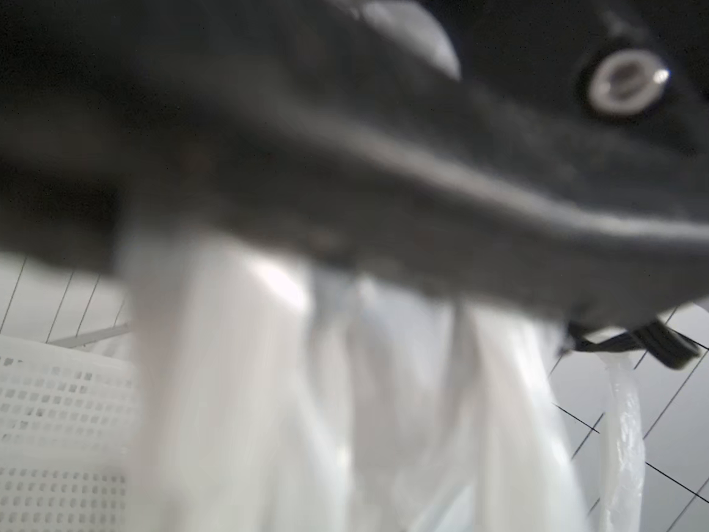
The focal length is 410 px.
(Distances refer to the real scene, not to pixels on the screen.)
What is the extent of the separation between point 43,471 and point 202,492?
18.69 inches

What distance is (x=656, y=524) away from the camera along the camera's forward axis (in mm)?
646

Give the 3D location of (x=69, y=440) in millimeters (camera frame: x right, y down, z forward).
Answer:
(-308, 177, 413)

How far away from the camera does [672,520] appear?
2.103 ft

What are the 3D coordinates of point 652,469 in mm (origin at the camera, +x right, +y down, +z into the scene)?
(404, 262, 646)

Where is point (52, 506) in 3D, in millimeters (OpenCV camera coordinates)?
(-285, 212, 361)

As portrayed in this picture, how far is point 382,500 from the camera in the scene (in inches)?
2.75

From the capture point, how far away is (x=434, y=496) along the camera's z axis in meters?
0.072

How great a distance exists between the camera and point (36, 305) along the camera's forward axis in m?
0.513

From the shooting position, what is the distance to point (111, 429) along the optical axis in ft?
1.446

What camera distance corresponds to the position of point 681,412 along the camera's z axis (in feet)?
2.082

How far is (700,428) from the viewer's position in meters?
0.629

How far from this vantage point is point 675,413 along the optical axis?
63.6 cm
